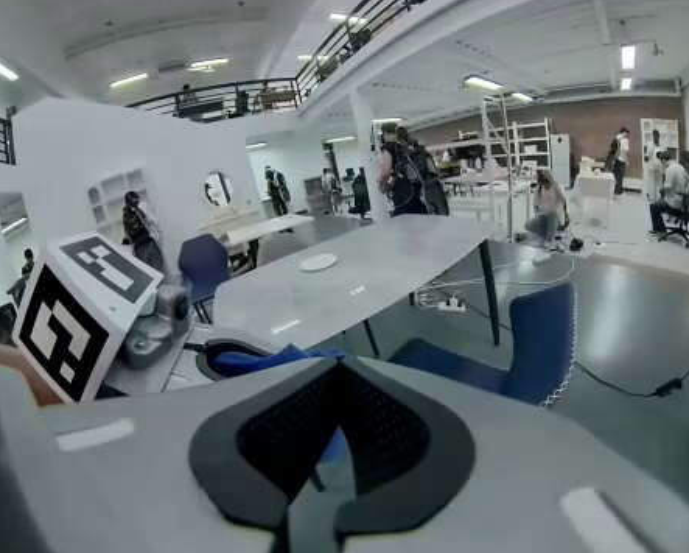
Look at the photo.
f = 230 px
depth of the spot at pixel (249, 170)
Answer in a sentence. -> It's roughly 3.51 m from the lens.
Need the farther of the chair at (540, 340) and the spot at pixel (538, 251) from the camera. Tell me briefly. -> Probably the spot at pixel (538, 251).
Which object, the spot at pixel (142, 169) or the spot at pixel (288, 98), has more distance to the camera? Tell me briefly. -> Probably the spot at pixel (288, 98).
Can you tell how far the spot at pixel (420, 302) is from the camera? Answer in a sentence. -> It's 1.70 m away.
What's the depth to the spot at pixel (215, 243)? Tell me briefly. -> Close to 1.85 m.
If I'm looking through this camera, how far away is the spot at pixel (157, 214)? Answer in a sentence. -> It's 2.79 m away.
